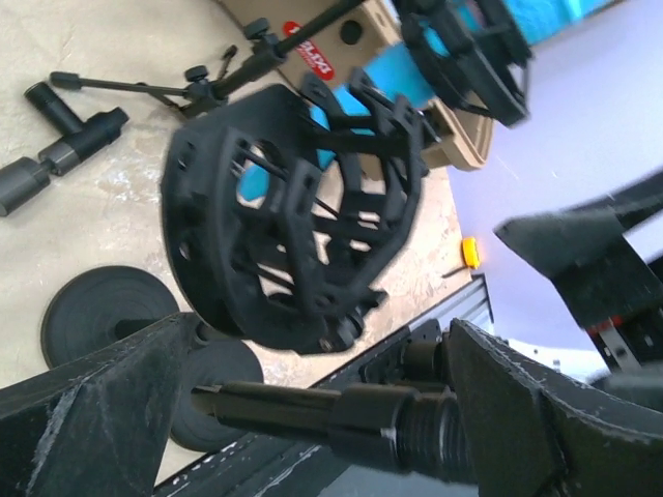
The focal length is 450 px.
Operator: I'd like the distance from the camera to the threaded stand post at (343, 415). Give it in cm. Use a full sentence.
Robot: The threaded stand post at (343, 415) sits 24.8 centimetres from the camera.
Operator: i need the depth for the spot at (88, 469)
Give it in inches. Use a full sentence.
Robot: In camera coordinates, the spot at (88, 469) has a depth of 3.4 inches.
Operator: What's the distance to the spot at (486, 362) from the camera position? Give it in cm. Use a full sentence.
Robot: The spot at (486, 362) lies at roughly 10.7 centimetres from the camera.
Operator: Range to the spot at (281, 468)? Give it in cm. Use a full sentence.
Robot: The distance from the camera to the spot at (281, 468) is 47.6 centimetres.
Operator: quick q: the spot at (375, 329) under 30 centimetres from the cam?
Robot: no
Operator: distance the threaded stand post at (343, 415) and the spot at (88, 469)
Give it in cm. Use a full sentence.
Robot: A straight line from the threaded stand post at (343, 415) to the spot at (88, 469) would be 17.7 centimetres long.
